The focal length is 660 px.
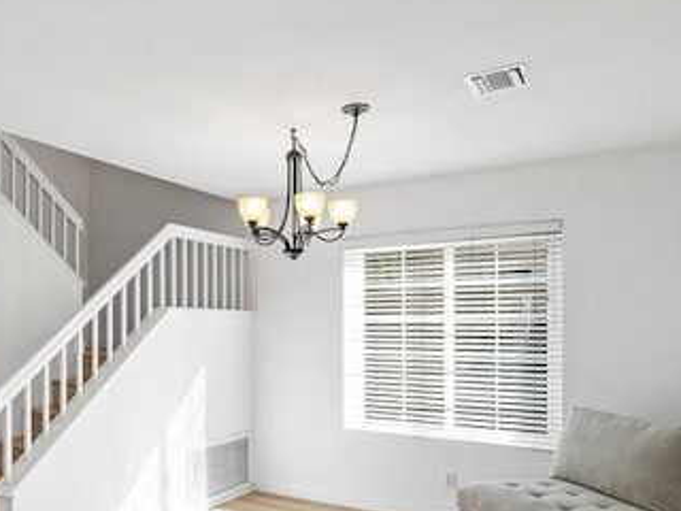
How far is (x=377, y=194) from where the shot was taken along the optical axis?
5.03 m

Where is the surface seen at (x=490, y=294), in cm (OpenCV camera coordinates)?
(98, 28, 464)

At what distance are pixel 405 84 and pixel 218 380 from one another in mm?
2835

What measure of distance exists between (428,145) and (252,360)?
2.37m

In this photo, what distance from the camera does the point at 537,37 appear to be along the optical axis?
2620 millimetres

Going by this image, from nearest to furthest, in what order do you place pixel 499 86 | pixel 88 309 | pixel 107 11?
1. pixel 107 11
2. pixel 499 86
3. pixel 88 309

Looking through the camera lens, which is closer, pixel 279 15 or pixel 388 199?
pixel 279 15

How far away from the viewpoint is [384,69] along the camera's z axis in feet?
9.27

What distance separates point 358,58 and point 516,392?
2693mm

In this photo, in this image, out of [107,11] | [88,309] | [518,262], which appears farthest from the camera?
[518,262]

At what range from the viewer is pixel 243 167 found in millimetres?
4373

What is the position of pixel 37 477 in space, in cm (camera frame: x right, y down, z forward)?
(-165, 121, 332)

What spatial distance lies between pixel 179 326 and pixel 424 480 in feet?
6.70

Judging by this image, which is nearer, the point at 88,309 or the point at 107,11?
the point at 107,11

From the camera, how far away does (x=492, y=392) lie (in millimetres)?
4586

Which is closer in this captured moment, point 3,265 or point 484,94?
point 484,94

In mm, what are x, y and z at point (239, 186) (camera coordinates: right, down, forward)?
(-768, -505, 4964)

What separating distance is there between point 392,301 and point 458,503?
1.64 m

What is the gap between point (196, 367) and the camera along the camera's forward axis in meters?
4.72

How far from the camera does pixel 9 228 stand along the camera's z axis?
14.7 feet

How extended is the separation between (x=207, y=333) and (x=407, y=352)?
1473 mm

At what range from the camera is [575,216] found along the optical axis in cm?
442

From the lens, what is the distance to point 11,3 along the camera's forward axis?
2088 mm
